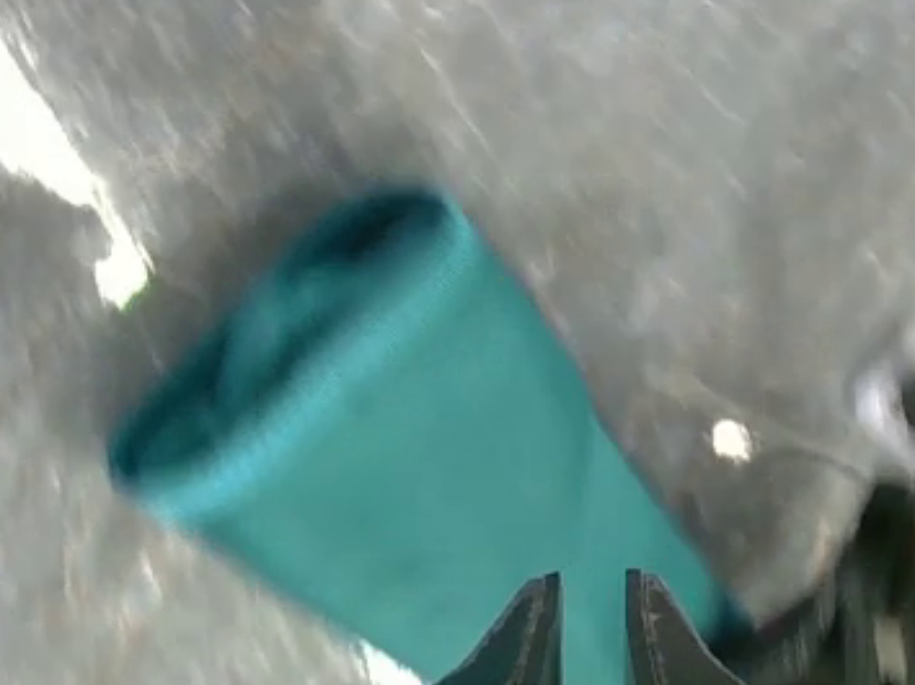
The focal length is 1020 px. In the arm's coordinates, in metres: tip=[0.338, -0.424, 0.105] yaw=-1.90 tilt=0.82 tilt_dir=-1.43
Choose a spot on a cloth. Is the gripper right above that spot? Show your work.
Cloth: at (383, 438)
Spot straight below the gripper: (329, 423)
Gap right in the picture: about 0.012 m
Gap up in the picture: about -0.008 m
Picture right, in the arm's axes = (cos(yaw), sin(yaw)) = (cos(-1.90), sin(-1.90)) = (-0.323, -0.946)
Picture up, in the arm's axes = (-sin(yaw), cos(yaw)) = (0.946, -0.323)
Move = gap right * picture right + gap up * picture up = 0.012 * (-0.323, -0.946) + (-0.008) * (0.946, -0.323) = (-0.011, -0.009) m
Goal = tip + move = (0.338, -0.424) + (-0.011, -0.009) = (0.327, -0.433) m
Length of the move = sqrt((-0.011)^2 + (-0.009)^2) = 0.014 m
Lined up (within 0.02 m)? 0.014 < 0.02, so yes
